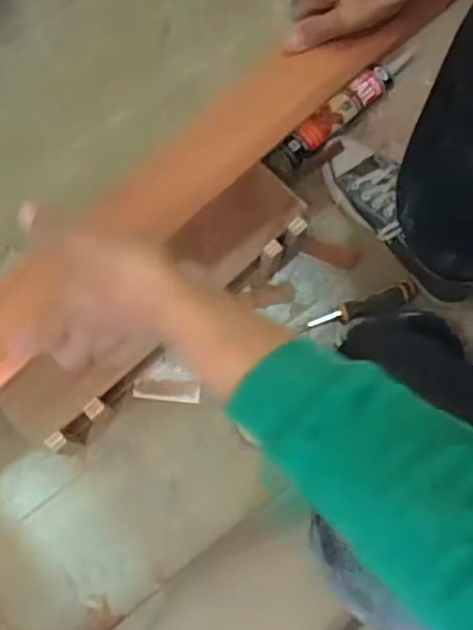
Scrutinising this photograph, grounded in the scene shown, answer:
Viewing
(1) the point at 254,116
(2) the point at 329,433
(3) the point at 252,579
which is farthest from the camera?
(3) the point at 252,579

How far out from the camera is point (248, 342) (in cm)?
34.9

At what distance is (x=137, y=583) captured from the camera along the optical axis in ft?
2.54

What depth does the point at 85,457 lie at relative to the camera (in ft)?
2.64

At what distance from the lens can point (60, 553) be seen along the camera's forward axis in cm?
79.3

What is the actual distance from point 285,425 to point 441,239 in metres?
0.50

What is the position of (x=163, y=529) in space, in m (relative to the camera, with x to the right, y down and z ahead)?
(-0.095, 0.271, 0.791)

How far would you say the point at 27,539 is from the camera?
0.80m

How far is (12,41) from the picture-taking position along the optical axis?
90.3 centimetres

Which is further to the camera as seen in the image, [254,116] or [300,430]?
[254,116]

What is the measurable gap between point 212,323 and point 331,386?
75 mm

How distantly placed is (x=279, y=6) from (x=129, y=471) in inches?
28.42

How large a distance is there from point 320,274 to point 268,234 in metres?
0.12

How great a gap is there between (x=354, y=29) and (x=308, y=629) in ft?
1.76

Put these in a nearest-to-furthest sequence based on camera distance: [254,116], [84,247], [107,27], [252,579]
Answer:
[84,247]
[254,116]
[252,579]
[107,27]

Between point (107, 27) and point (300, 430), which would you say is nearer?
point (300, 430)

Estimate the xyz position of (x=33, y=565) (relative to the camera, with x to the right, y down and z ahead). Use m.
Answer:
(-0.262, 0.320, 0.791)

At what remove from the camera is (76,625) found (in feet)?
2.52

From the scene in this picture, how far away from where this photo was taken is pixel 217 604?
0.63 metres

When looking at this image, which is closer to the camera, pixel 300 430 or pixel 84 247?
pixel 300 430

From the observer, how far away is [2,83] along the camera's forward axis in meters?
0.89

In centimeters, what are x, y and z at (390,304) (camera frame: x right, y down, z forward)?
(21.2, -1.7, 85.7)

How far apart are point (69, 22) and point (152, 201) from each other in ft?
1.75
